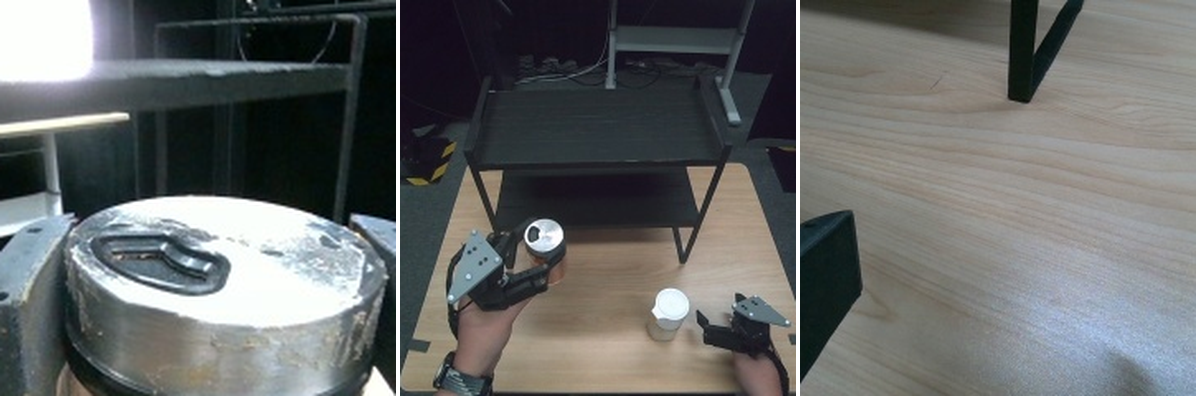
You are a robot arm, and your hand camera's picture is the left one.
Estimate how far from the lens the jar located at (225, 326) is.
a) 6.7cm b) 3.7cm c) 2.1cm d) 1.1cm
a
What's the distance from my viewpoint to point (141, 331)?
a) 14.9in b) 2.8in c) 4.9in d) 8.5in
b
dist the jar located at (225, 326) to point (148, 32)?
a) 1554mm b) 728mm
a
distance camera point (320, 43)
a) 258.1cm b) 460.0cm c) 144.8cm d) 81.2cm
c
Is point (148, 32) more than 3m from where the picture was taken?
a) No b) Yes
a
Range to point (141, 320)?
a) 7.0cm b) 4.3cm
a
